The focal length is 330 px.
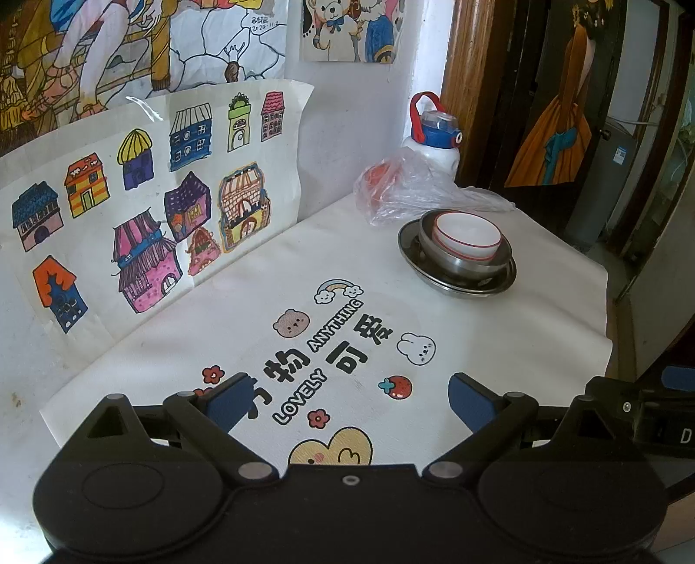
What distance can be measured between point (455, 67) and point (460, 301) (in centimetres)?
46.0

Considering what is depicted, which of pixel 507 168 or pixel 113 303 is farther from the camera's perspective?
pixel 507 168

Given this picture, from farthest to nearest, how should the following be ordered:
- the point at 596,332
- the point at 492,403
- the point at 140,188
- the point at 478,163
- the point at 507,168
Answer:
1. the point at 507,168
2. the point at 478,163
3. the point at 596,332
4. the point at 140,188
5. the point at 492,403

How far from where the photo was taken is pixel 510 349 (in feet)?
1.087

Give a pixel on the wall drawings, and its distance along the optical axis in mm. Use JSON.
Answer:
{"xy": [143, 208], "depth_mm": 255}

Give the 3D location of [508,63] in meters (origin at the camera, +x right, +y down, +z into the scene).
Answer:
(0.378, -0.572, 0.557)

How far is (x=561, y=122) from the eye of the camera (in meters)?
0.784

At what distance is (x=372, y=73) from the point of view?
439 mm

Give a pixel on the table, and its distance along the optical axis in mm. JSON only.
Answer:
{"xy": [500, 347], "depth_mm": 333}

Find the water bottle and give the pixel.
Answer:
(435,139)

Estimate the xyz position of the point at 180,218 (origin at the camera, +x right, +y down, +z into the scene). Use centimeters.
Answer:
(-17.8, -8.6, 29.6)

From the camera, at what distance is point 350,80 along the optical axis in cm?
40.8

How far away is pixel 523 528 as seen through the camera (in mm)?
40

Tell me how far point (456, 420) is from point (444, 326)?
0.115 meters

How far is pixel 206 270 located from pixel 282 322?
12.5 centimetres

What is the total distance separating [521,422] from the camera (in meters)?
0.072

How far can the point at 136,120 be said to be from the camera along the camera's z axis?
0.660 feet

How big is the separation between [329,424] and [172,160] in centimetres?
28.3

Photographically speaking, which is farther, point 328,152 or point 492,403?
point 328,152

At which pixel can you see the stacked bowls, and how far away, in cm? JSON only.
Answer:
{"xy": [467, 237], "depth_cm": 36.2}

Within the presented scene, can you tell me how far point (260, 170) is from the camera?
36.7 centimetres

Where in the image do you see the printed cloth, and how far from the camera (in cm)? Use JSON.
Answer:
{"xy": [330, 347], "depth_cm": 31.9}
